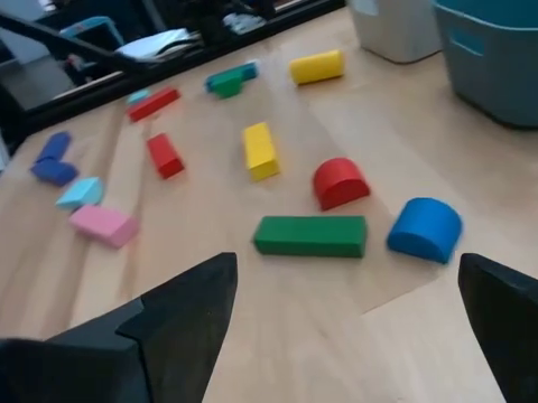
Operator: If the image were spun half a turn in its own plane, would the blue half-round block near (425, 234) lie to the left or right of the red block near (340, 184)?
Robot: Left.
Operator: With sorted(objs, key=lambda o: -o.x), would the blue half-round block near (425, 234) appear after or before a detection at the image's centre column?
Robot: Before.
